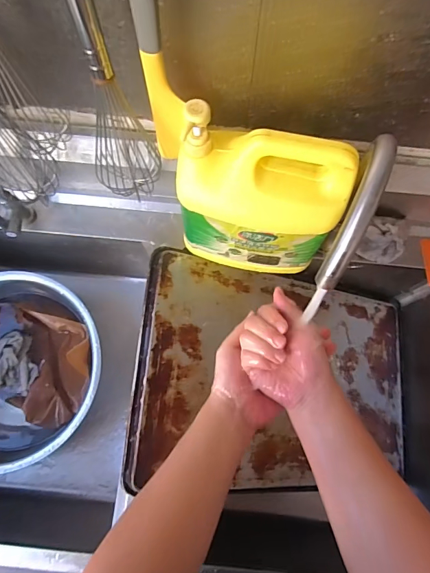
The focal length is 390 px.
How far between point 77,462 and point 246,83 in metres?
0.82

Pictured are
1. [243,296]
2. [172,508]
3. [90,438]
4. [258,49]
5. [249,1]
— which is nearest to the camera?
[172,508]

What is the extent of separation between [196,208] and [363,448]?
0.35 m

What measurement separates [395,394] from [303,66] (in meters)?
0.70

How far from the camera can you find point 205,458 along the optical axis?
402 millimetres

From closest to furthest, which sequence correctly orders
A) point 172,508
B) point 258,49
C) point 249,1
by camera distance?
point 172,508 < point 249,1 < point 258,49

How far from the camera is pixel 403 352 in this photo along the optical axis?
2.941 feet

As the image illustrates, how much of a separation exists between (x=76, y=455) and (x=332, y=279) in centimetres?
74.1

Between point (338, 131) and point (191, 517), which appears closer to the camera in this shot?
point (191, 517)

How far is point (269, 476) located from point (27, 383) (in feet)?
1.79

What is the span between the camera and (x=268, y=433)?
0.69 meters

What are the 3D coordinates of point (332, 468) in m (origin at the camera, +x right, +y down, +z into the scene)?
(0.130, 0.201, 0.422)

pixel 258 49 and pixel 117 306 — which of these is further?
pixel 117 306

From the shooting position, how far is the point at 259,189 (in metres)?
0.47

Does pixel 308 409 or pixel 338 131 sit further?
pixel 338 131

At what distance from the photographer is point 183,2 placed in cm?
40.2

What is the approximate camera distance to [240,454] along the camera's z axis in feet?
1.45

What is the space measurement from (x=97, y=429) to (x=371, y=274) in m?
0.70

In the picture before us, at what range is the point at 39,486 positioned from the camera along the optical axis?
2.718ft

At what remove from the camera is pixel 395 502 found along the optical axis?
0.39 metres

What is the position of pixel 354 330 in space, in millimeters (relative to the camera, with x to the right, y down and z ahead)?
(302, 94, 830)

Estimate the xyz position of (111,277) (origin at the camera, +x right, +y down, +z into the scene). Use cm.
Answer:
(-25.6, -2.1, 95.8)

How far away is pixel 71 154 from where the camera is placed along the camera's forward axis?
0.63 meters
